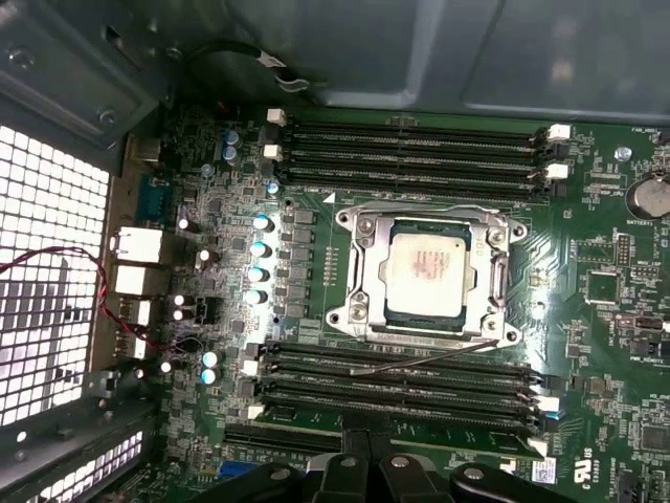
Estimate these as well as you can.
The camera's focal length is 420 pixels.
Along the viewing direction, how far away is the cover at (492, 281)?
around 21.5 cm
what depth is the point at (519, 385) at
around 21.2 cm
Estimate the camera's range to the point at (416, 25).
around 16.5 cm
